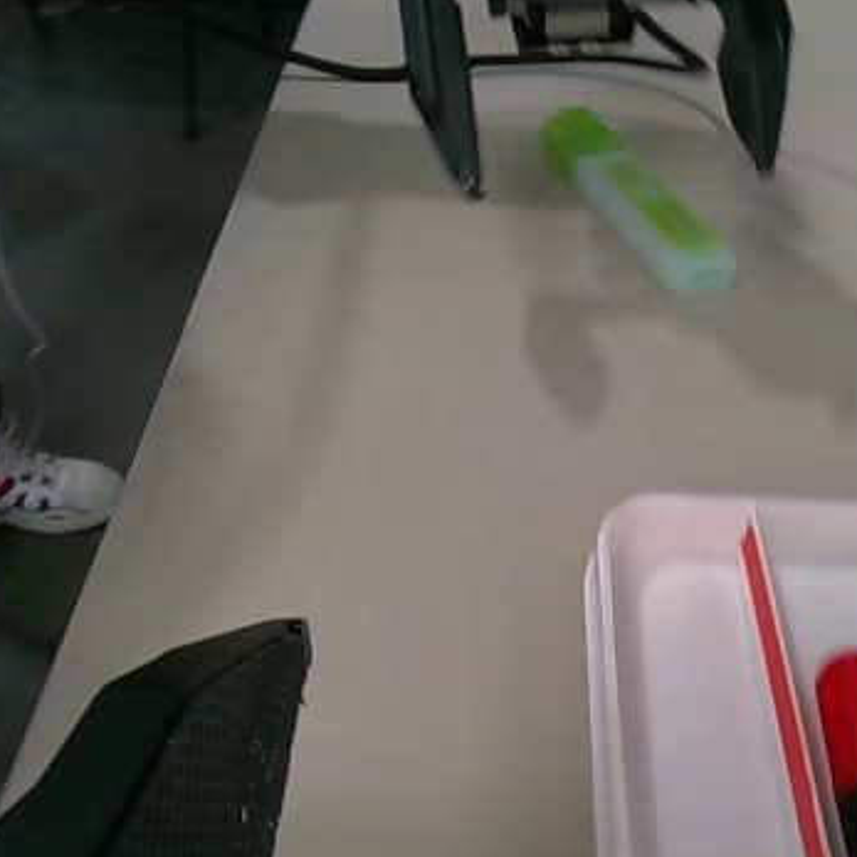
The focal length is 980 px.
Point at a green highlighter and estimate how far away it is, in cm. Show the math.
Pixel: (635, 196)
Endpoints: (613, 228), (660, 181)
Size in pixels = √((660 - 613)² + (228 - 181)²) = 66 px
True size ≈ 2.5 cm
Depth = focal length · true size / size in pixels = 980 · 2.5 / 66 = 37.1 cm
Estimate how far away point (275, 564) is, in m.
0.245
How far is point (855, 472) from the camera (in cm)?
28.2
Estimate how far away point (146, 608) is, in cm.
23.4
